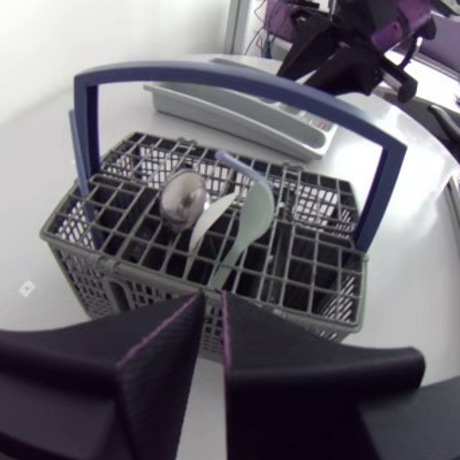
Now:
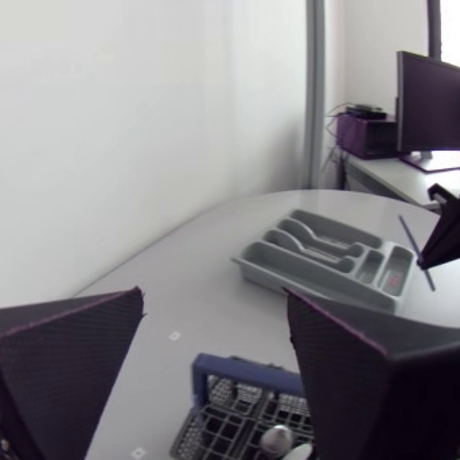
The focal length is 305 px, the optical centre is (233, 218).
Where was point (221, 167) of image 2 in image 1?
[140, 26]
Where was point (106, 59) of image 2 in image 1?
out of view
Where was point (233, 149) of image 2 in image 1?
[154, 11]
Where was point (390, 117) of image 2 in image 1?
[323, 7]
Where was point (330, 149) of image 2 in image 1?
[255, 32]
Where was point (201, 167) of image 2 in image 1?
[119, 22]
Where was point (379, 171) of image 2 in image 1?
hidden
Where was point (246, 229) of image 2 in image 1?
hidden
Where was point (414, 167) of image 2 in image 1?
hidden
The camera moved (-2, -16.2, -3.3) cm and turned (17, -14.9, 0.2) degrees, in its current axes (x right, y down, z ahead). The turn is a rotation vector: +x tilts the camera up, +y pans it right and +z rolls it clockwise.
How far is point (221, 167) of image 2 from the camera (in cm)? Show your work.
Same point in image 1: (140, 26)
Lens distortion: too large to triangulate
Depth ≈ 99.7 cm
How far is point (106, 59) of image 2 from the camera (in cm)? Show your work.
Same point in image 1: out of view, so can't triangulate
Depth ≈ 55.0 cm
